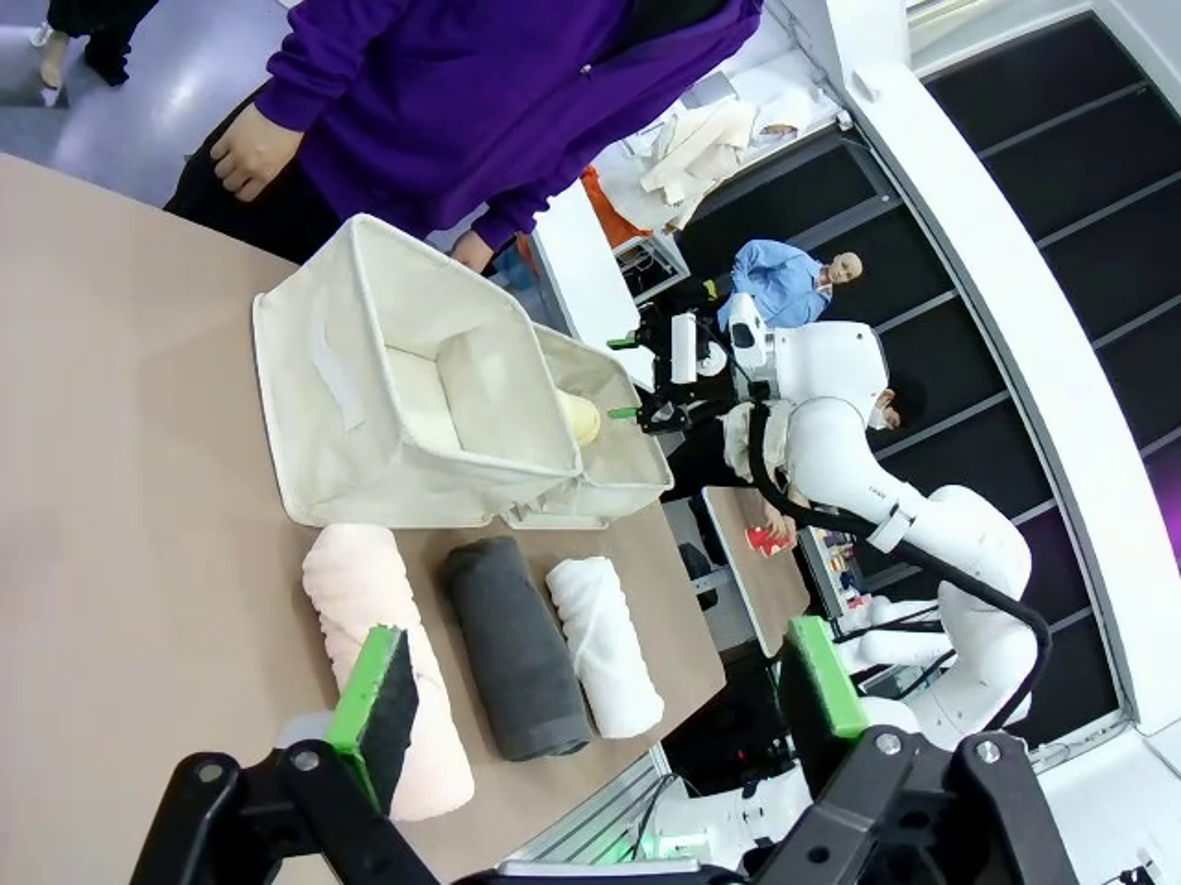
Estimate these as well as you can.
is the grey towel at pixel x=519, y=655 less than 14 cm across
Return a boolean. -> true
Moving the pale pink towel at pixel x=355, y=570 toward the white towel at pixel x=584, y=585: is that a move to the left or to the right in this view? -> right
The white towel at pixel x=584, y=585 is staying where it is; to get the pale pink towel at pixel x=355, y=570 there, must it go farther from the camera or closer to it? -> farther
